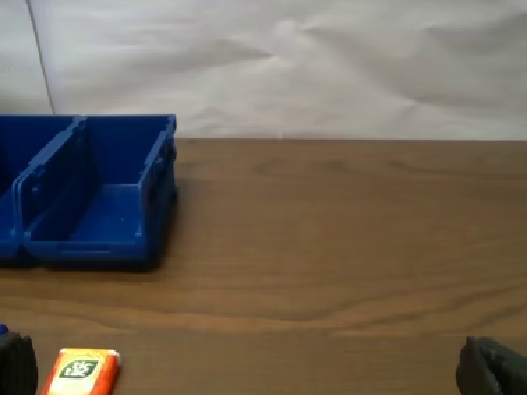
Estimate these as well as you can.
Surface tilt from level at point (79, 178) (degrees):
89
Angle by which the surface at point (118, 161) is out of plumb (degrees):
6
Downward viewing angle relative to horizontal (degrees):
31
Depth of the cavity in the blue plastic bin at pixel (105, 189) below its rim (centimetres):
7.9
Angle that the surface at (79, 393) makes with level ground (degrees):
4
